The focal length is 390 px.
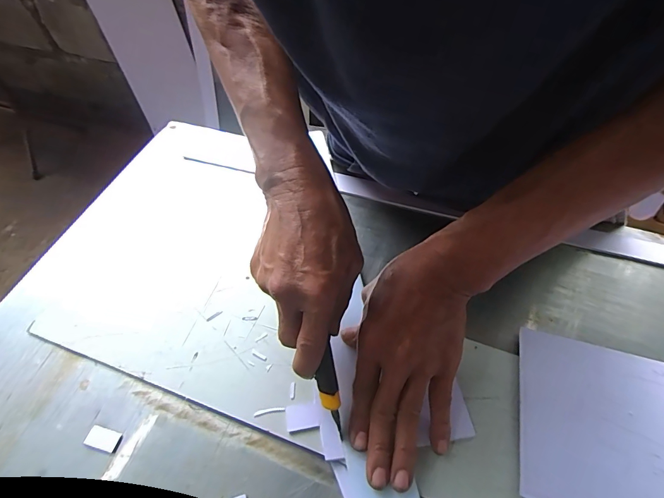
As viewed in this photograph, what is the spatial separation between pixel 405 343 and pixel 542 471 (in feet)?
0.480

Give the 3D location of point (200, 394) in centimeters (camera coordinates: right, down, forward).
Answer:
(-11.5, 12.7, 33.9)

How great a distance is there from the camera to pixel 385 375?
0.997 ft

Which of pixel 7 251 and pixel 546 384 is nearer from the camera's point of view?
pixel 546 384

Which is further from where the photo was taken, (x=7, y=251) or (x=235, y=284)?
(x=7, y=251)

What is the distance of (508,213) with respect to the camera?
26.9 centimetres

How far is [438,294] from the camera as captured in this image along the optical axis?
29.6 cm

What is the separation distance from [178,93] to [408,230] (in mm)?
1279

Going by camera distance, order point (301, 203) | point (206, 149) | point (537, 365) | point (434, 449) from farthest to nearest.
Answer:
point (206, 149)
point (537, 365)
point (434, 449)
point (301, 203)

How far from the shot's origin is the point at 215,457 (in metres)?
0.316

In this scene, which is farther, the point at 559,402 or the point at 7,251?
the point at 7,251

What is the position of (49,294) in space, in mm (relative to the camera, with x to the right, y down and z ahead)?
(-289, 46, 398)

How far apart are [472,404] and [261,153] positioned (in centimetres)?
27.0

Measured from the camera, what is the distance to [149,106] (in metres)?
1.390

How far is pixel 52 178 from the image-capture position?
5.160ft

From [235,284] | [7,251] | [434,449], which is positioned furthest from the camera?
[7,251]

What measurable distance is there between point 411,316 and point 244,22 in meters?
0.257

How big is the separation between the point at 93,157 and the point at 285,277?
69.46 inches

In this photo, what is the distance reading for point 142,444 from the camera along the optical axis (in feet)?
1.049

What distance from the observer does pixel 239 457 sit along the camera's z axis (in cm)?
31.5

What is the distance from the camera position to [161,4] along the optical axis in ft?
4.243

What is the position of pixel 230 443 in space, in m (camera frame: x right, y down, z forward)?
(-0.084, 0.161, 0.321)

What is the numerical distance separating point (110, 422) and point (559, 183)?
1.290ft
